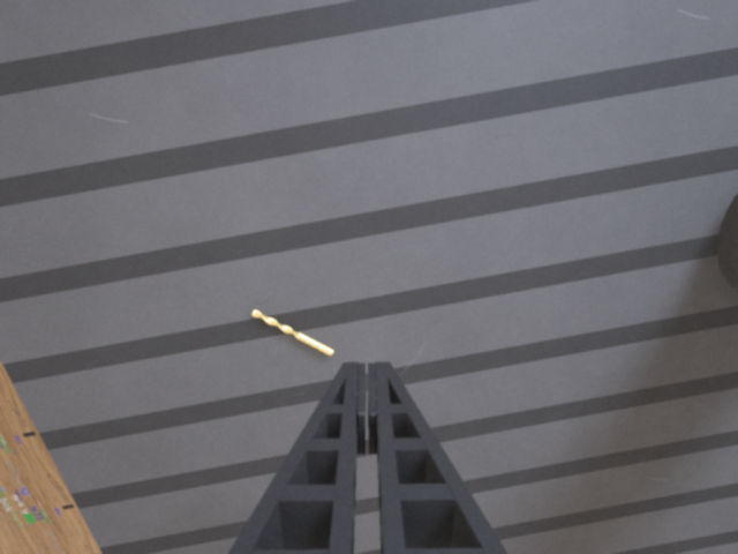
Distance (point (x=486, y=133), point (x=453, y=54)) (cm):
4.0
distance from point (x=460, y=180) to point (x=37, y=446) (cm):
153.9
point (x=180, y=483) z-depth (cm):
22.7
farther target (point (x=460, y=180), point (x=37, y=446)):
point (x=37, y=446)
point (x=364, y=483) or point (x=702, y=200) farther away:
point (x=364, y=483)
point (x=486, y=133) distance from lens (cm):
17.9
